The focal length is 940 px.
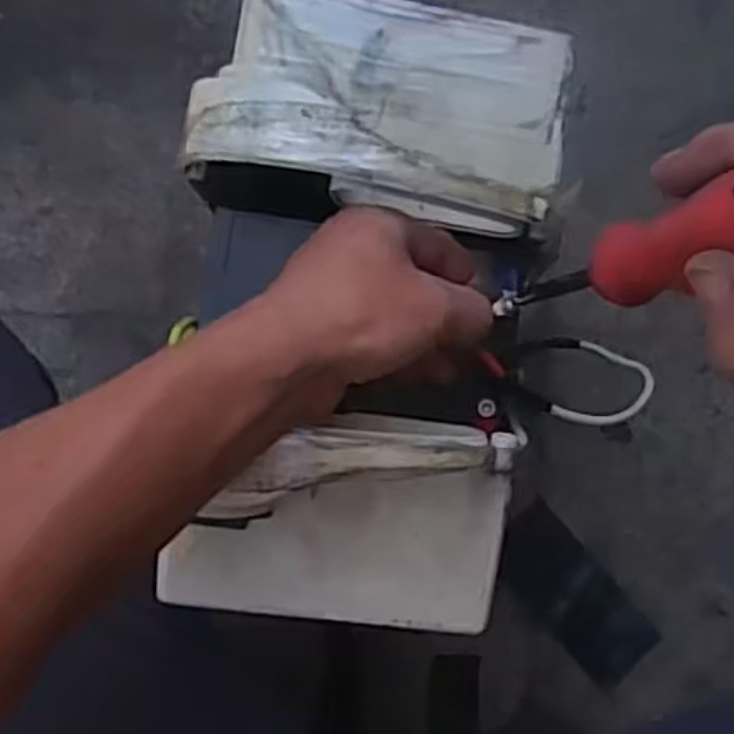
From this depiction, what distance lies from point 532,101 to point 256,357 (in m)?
0.199

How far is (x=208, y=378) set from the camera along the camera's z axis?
12.68 inches

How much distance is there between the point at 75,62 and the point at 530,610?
1.817ft

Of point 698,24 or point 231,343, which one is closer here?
point 231,343

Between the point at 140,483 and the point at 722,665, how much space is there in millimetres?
581

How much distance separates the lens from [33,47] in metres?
0.781

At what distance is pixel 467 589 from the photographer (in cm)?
44.1

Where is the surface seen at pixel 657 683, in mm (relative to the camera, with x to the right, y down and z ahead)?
(232, 253, 718)

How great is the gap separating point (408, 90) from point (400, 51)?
1.8 centimetres

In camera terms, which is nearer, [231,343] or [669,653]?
[231,343]

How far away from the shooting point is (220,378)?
0.325m

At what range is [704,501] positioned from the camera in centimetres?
73.7

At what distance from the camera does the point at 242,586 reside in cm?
44.6

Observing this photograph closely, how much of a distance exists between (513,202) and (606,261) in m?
0.094

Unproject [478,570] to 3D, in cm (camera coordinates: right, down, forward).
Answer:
(5.4, 9.6, 43.9)

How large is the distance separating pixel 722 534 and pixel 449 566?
1.289 feet

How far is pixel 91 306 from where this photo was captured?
75.1 cm

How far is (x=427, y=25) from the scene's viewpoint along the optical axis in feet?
1.461

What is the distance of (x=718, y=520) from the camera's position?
2.416ft

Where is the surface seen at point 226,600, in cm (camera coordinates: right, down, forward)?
(-6.3, 10.8, 44.7)
